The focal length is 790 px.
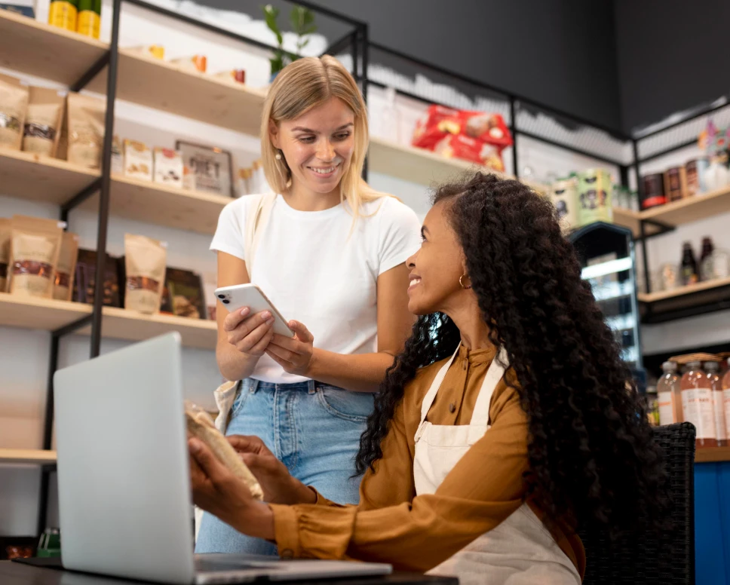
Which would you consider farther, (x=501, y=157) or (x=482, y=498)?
(x=501, y=157)

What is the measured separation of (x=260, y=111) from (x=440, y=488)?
2.37 m

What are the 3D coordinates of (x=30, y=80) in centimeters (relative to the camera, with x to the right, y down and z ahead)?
(-124, -79, 291)

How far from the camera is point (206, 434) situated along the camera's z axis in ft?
2.72

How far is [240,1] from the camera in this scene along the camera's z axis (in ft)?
11.7

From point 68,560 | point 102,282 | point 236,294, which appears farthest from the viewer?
point 102,282

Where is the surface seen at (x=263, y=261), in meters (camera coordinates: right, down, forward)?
(-0.21, -0.07, 1.67)

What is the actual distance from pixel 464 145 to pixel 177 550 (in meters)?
3.29

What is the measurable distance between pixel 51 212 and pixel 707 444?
2.30m

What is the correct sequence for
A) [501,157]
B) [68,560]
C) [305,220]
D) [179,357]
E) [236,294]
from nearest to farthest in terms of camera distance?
[179,357] → [68,560] → [236,294] → [305,220] → [501,157]

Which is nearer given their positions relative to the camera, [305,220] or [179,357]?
[179,357]

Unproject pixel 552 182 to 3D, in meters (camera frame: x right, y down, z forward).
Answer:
(1.04, -0.61, 4.37)

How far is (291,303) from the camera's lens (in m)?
1.62

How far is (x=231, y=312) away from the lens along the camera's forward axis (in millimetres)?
1385

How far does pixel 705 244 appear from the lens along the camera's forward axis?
426cm

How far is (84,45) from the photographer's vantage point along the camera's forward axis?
2.71 m

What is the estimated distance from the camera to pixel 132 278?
269cm

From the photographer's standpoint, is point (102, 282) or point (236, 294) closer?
point (236, 294)

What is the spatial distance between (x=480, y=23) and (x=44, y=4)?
2.55 meters

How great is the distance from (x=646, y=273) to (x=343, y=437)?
11.6 feet

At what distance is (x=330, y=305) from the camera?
5.25ft

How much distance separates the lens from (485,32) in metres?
4.63

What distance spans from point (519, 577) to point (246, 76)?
2867 millimetres
